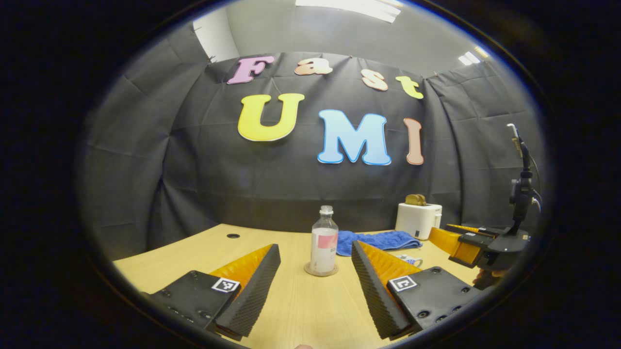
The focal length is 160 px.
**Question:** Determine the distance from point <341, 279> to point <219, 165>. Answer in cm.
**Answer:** 82.7 centimetres

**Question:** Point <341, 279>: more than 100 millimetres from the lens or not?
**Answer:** yes

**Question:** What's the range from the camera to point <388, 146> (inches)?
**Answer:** The camera is 30.7 inches from point <388, 146>.

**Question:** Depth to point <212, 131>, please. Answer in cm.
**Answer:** About 76.9 centimetres from the camera.

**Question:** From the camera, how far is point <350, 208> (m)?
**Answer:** About 0.749 metres.

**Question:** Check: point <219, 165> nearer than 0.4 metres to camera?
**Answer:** no

